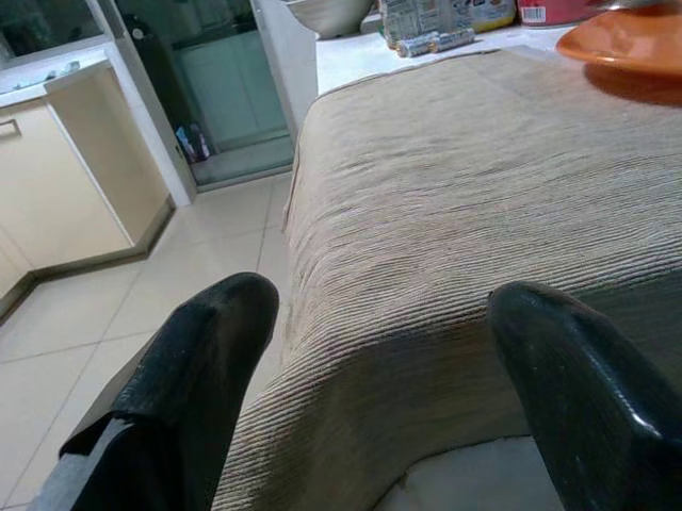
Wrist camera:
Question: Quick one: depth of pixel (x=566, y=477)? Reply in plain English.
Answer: Pixel (x=566, y=477) sits 75 mm from the camera.

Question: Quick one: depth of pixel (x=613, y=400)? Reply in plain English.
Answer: Pixel (x=613, y=400) sits 61 mm from the camera.

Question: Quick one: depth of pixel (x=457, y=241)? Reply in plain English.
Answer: Pixel (x=457, y=241) sits 152 mm from the camera.

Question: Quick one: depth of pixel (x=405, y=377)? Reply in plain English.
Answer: Pixel (x=405, y=377) sits 132 mm from the camera.

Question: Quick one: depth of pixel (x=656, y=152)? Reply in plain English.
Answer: Pixel (x=656, y=152) sits 173 mm from the camera.

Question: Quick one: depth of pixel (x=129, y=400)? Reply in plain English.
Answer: Pixel (x=129, y=400) sits 58 mm from the camera.

